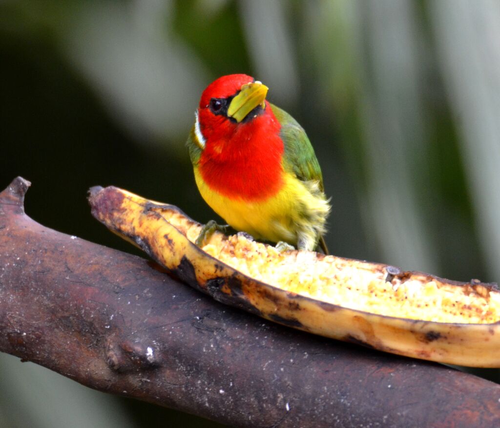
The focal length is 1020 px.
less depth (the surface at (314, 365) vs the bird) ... surface at (314, 365)
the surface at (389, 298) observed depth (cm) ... 43.5
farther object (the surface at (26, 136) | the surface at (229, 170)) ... surface at (26, 136)
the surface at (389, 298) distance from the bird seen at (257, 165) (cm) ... 13.4
